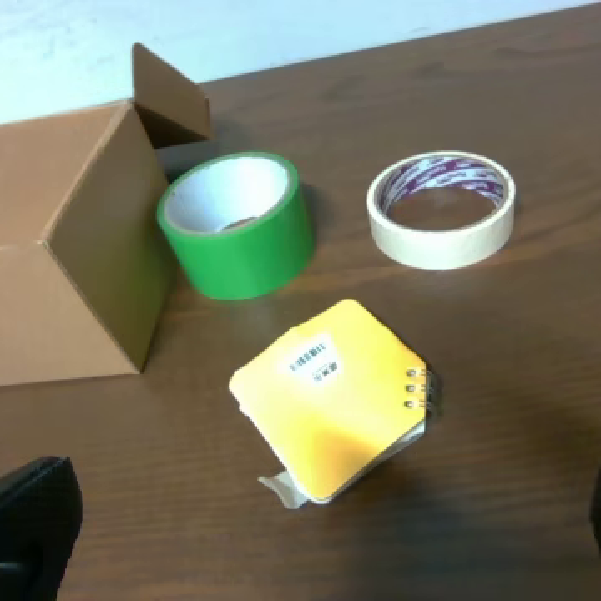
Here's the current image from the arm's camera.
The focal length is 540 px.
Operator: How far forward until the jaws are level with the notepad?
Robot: Moving straight along its axis, the tool tip reaches the level of the notepad after 139 mm.
